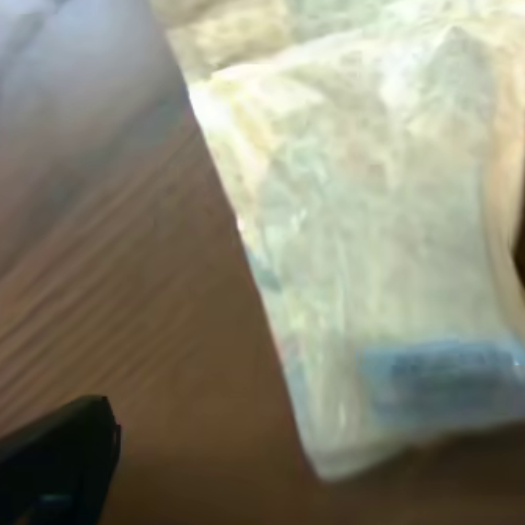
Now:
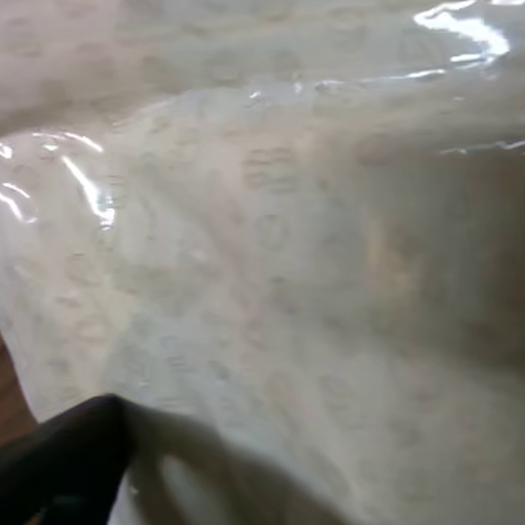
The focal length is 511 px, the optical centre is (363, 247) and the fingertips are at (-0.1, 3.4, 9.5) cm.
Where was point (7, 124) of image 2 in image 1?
[228, 61]
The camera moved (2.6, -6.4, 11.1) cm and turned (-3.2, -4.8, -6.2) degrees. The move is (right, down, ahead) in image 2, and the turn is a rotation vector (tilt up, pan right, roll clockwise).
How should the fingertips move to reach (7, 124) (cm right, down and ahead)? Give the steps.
In image 1: (228, 61)
Lens distortion: small
Without the rotation = (228, 61) rotated by (3.2, 4.8, 6.2) degrees = (293, 20)
Parallax in x = 293 − 7 = 286 px
Pixels from centre = 293 − 363 = -70 px
Depth = (focal length × move right − pixels from centre × move ahead) ÷ parallax = (511 × 2.6 − (-70) × 11.1) ÷ 286 = (1328.6 − (-777)) ÷ 286 = 2105.6 ÷ 286 = 7.4 cm
Right of the camera = (x − centre x) × depth ÷ focal length = (7 − 363) × 7.4 ÷ 511 = -5.2 cm
Down from the camera = (y − centre y) × depth ÷ focal length = (124 − 247) × 7.4 ÷ 511 = -1.8 cm
Offset = (right, down, depth) − fingertips = (-5.2, -1.8, 7.4) − (-0.1, 3.4, 9.5) = (-5.1, -5.2, -2.1) cm
Between the fingers? no
